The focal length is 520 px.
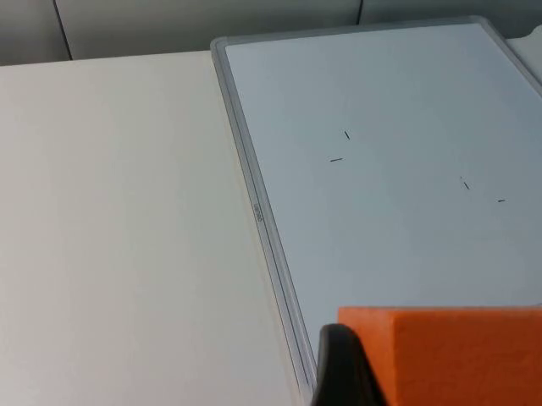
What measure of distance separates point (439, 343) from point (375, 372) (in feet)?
0.045

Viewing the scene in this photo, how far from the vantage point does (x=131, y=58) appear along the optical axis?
0.648 metres

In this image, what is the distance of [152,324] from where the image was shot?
16.90 inches

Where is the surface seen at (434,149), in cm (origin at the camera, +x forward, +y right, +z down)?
(56.6, 17.4, -6.8)

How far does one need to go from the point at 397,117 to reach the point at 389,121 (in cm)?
1.2

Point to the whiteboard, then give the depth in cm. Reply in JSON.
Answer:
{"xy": [381, 168], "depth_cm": 54.4}

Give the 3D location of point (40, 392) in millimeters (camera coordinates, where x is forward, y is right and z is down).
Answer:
(391, -174, 134)

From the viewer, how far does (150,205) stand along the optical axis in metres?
0.506

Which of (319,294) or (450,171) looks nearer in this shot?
(319,294)

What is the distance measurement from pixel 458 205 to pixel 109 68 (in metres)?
0.434

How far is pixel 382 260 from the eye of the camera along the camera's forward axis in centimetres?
47.3

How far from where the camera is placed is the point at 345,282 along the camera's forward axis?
1.498 ft

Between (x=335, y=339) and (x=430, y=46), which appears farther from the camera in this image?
(x=430, y=46)

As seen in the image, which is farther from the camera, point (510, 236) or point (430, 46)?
point (430, 46)

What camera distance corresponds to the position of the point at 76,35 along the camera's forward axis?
67.0 cm

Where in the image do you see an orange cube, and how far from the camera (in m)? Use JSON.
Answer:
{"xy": [456, 354], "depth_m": 0.090}

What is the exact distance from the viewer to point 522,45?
71.6 centimetres

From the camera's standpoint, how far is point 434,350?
0.090 metres

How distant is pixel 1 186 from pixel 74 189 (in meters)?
0.070
